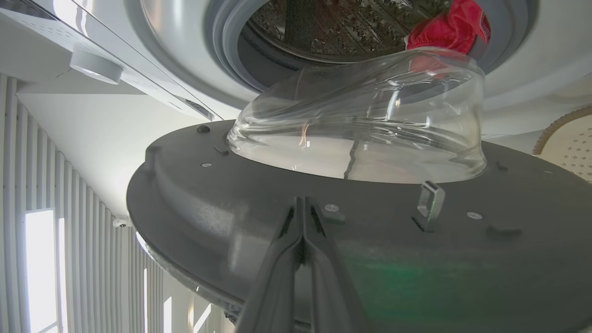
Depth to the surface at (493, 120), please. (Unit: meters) 0.422 m
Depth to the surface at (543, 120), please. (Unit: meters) 0.390 m
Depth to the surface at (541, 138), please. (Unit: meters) 0.489 m
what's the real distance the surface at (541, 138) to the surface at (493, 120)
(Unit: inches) 7.8 in
